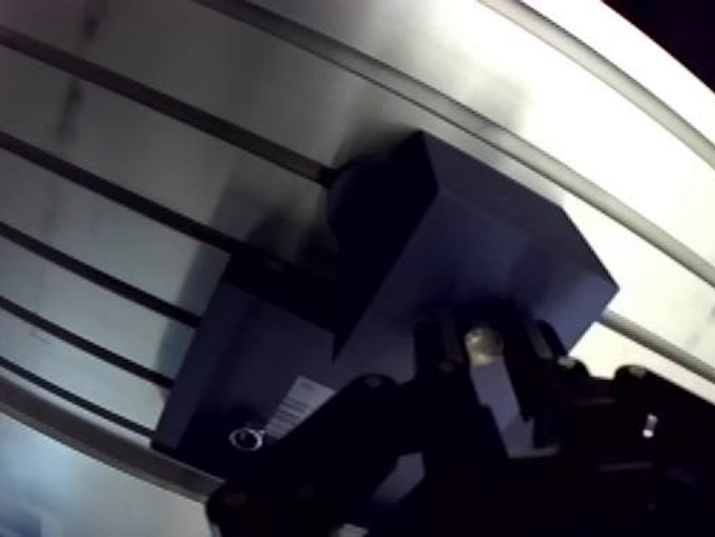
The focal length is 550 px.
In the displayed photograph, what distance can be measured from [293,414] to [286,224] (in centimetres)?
11.0

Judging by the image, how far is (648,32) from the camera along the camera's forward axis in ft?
0.633

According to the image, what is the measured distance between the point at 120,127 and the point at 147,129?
0.045 feet

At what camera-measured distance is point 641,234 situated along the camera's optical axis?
0.804ft

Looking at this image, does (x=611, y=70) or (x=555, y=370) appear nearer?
(x=555, y=370)

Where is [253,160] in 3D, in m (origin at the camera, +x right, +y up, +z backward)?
(-0.045, 0.046, -0.229)

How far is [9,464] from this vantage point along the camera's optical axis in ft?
1.079

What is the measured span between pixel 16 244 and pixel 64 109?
8.5 centimetres

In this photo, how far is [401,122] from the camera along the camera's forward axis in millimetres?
220

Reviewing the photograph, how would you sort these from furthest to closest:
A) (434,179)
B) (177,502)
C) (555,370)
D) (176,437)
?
(177,502) > (176,437) > (434,179) > (555,370)

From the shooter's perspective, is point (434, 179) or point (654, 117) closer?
point (434, 179)

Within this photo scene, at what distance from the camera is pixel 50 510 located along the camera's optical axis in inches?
13.97

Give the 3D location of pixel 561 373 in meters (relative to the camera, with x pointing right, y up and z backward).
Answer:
(0.052, -0.027, -0.130)

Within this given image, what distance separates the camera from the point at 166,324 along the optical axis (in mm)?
274

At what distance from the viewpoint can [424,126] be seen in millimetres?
220

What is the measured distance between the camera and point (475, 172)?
202 mm

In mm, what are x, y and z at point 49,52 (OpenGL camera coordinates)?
(-142, 99, -208)

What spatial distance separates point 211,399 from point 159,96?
159 millimetres

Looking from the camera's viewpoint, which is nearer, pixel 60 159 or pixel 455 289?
pixel 455 289

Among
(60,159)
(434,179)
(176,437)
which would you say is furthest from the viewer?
(176,437)

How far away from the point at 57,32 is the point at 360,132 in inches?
5.68

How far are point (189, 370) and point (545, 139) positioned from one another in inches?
7.53

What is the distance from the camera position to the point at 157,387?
11.62 inches
